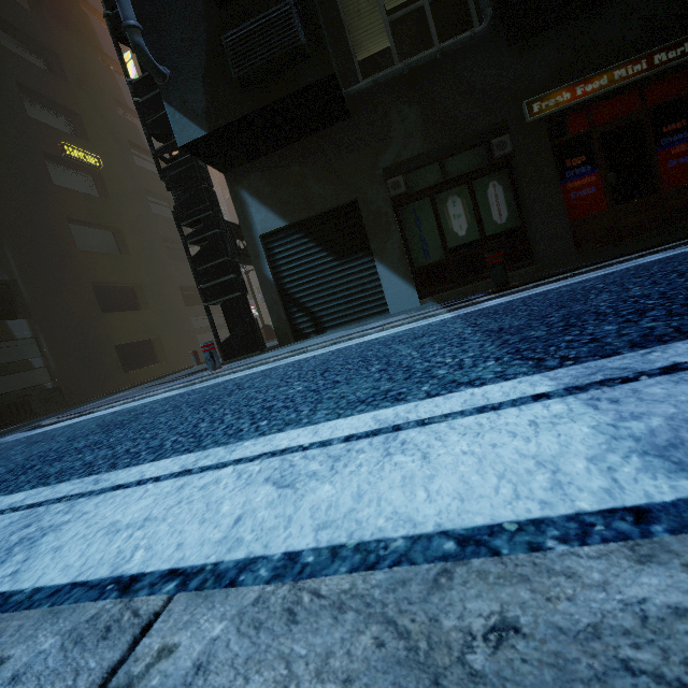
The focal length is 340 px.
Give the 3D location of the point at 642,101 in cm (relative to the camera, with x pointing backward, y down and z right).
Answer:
(-607, -428, 526)

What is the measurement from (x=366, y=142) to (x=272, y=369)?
5323 mm

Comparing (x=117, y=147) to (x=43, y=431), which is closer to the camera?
(x=43, y=431)

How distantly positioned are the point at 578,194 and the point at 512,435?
297 inches

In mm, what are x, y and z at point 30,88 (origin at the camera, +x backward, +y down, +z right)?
(-15531, -11527, -14148)

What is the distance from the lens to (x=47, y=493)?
1658mm

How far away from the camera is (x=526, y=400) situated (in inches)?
41.5

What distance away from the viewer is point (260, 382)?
3314 mm

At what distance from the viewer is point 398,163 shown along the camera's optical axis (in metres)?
6.96

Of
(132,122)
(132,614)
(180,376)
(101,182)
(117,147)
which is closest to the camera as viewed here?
(132,614)

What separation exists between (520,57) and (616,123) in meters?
2.09

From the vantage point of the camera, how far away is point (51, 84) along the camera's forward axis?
653 inches

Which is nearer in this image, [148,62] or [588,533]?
[588,533]

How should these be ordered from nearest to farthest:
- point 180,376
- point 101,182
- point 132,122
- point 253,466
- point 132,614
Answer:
point 132,614
point 253,466
point 180,376
point 101,182
point 132,122

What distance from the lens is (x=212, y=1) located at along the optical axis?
564 centimetres

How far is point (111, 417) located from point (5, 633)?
4253mm

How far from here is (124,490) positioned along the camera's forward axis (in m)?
1.36

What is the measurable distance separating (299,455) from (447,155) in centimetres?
743

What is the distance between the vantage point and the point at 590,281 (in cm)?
330

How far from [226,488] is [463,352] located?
4.69 ft

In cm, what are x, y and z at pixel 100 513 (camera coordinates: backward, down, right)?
(-120, 59, -85)

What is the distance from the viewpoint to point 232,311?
8062 millimetres

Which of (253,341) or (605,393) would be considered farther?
(253,341)
